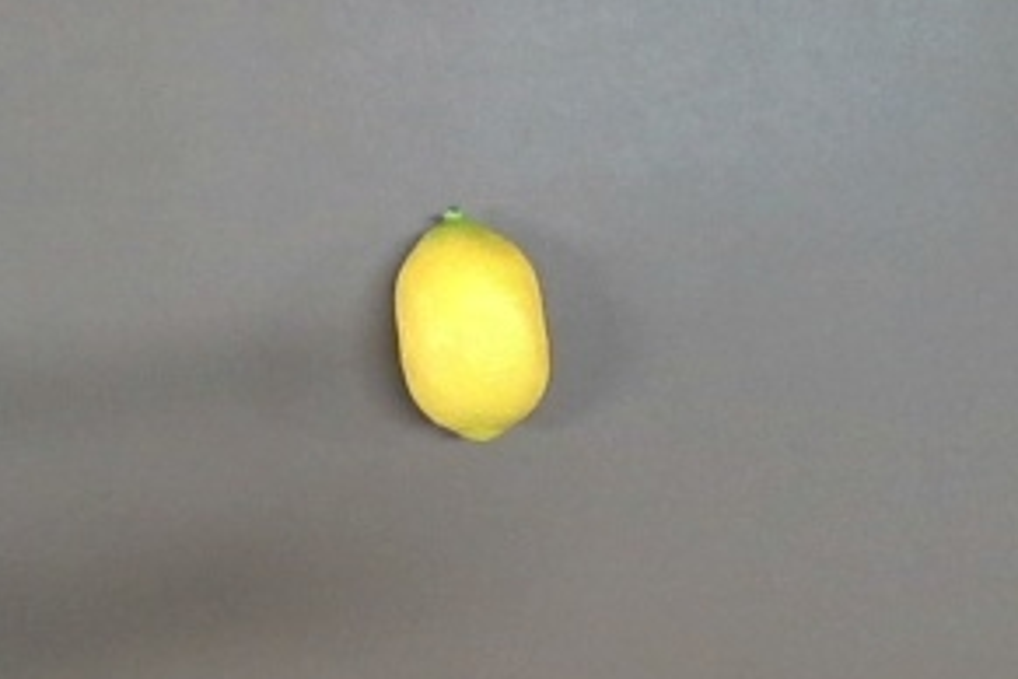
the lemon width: 6 cm
